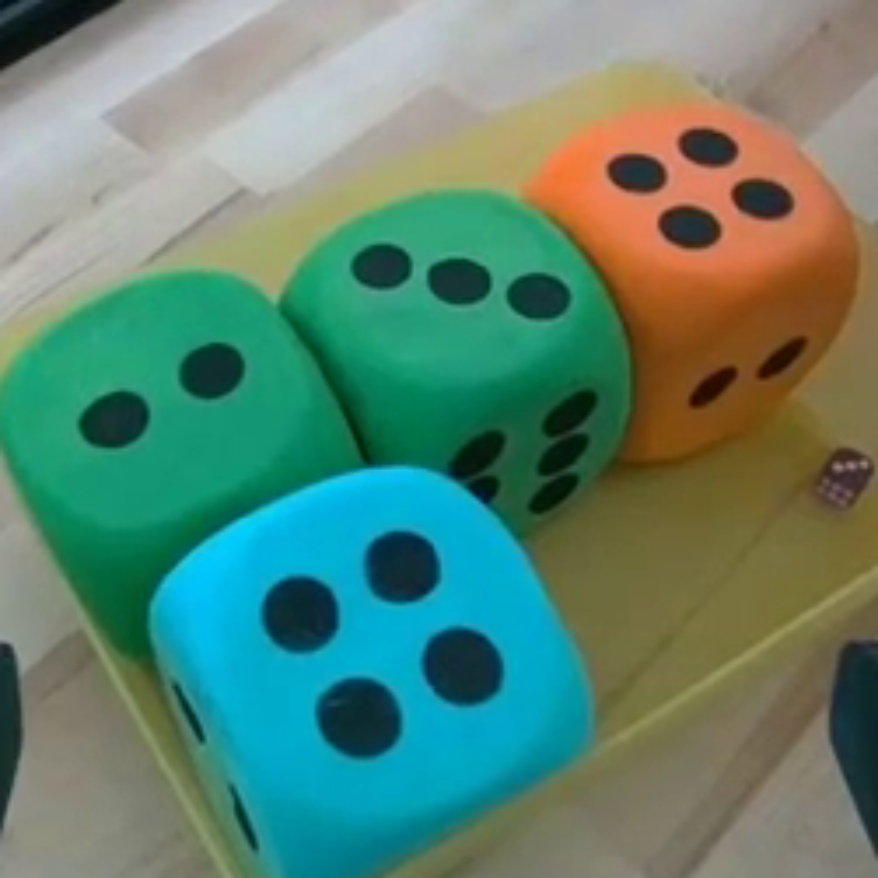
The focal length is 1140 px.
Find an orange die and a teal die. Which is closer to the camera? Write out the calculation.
Orange die: at (690, 197), depth ≈ 31.8 cm
Teal die: at (372, 673), depth ≈ 23.5 cm
Depths: 23.5 < 31.8
Closer to the camera: teal die
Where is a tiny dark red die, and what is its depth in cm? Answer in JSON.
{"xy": [848, 473], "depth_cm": 35.3}
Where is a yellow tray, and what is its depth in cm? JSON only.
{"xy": [708, 568], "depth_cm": 34.7}
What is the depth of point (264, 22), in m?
0.495
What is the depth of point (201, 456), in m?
0.272
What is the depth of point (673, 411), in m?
0.331
